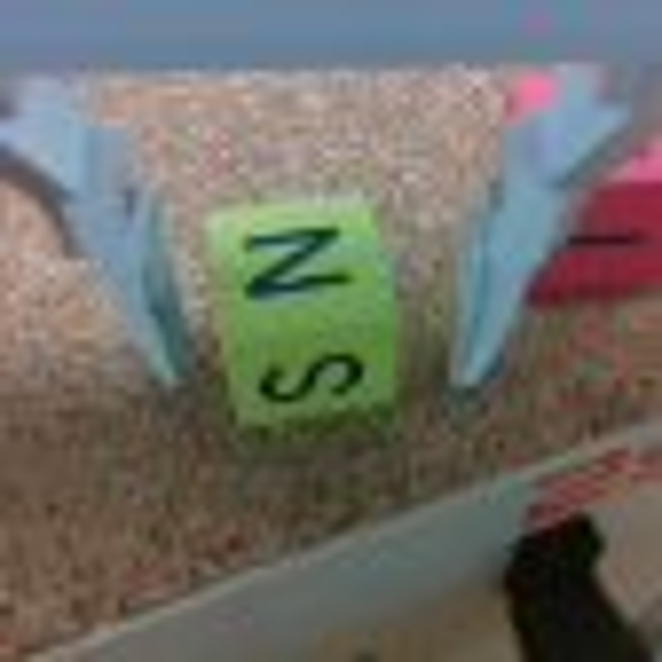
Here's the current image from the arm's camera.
At what distance from the camera does the yellow block at x=303, y=311 appear (cm)? Number only.
16.4
between the spot at x=264, y=547 and the spot at x=185, y=232 which is further from camera
spot at x=185, y=232
Guess how far the spot at x=161, y=350 is from the lens. In cm, please. Number only.
16.7
What's the depth of the spot at x=145, y=642 in this frame (cm)? Number only.
16.6
In this photo, does the spot at x=216, y=476 lie less than 40cm from the point the shot was taken from?
Yes.
How far from the camera would you say the spot at x=169, y=437 is (cm)? Number only.
17.1
